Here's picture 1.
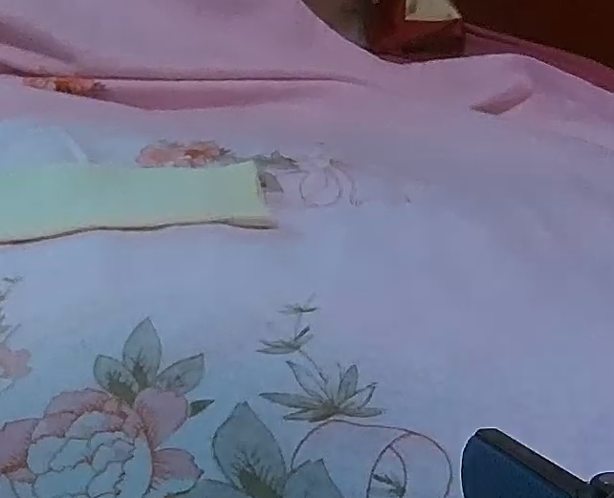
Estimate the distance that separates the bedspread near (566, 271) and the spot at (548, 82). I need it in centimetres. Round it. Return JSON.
{"result_cm": 27}

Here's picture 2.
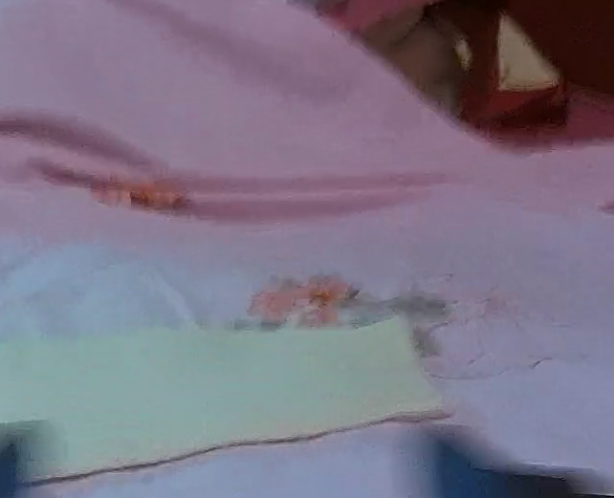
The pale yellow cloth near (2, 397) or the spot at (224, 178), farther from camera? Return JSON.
{"result": "spot at (224, 178)"}

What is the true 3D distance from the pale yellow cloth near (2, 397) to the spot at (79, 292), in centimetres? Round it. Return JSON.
{"result_cm": 10}

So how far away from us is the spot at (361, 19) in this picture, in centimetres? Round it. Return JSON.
{"result_cm": 58}

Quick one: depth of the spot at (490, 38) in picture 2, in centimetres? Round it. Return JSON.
{"result_cm": 75}

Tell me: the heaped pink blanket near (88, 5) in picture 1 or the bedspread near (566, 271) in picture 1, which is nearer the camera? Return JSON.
{"result": "bedspread"}

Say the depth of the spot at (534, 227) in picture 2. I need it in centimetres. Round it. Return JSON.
{"result_cm": 45}

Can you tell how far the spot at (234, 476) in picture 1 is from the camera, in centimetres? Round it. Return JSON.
{"result_cm": 19}

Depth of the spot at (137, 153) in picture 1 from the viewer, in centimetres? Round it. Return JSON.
{"result_cm": 46}

